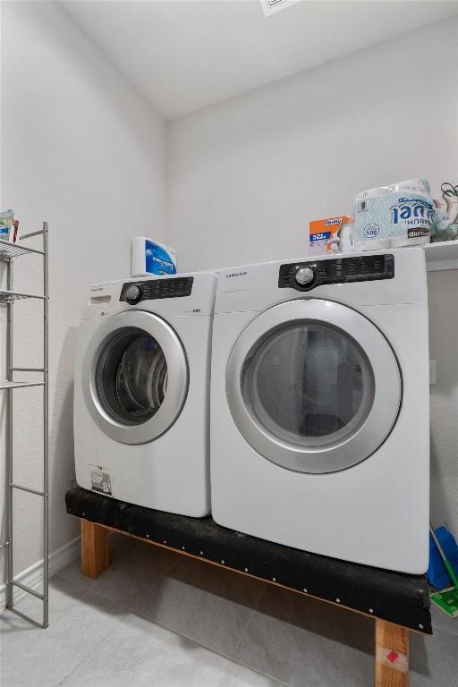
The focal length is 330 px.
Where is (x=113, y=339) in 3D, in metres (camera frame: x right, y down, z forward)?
(-0.45, -0.02, 1.29)

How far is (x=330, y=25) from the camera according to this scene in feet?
5.02

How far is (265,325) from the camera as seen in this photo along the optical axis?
987 mm

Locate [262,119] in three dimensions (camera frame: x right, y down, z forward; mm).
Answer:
(191, -1276, 1875)

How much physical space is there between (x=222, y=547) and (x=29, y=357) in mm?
988

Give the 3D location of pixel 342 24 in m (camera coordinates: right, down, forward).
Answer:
(0.53, -1.48, 1.53)

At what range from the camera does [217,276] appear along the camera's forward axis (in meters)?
1.15

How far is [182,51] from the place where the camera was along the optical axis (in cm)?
165

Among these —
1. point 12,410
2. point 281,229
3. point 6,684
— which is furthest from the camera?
point 281,229

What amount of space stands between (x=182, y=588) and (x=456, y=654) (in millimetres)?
903

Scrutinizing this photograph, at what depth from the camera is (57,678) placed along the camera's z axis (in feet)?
2.98

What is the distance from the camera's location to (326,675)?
922 mm

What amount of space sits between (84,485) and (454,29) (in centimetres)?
251

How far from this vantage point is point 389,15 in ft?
4.87

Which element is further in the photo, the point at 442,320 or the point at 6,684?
the point at 442,320

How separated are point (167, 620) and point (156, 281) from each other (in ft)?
3.83

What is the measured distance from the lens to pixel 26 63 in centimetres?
129

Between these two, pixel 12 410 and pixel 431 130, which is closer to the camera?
pixel 12 410

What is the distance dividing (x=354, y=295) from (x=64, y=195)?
1288mm

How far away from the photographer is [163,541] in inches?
42.8

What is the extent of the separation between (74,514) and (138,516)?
317 mm

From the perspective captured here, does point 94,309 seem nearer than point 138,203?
Yes

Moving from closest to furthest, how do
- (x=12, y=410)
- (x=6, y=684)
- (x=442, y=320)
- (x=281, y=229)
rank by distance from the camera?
(x=6, y=684)
(x=12, y=410)
(x=442, y=320)
(x=281, y=229)
